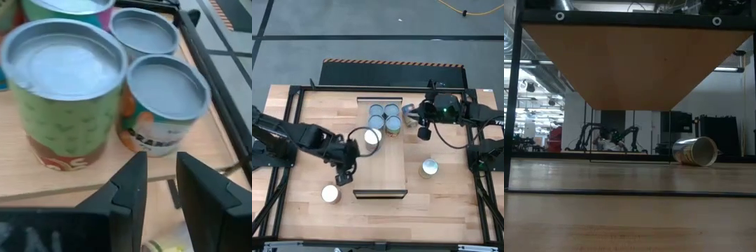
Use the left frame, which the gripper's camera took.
> In the left-right direction, how far is the green-labelled tin near 63,105 from the fingers in inches? Roughly is fine. Count right as positive.
-2
> Compute the distance along the gripper's forward axis from the finger tips to the orange-labelled tin near 164,105. Answer in inches. Roughly is fine.
2
> What depth does the camera see the green-labelled tin near 63,105 at in inches? Roughly is fine.
4
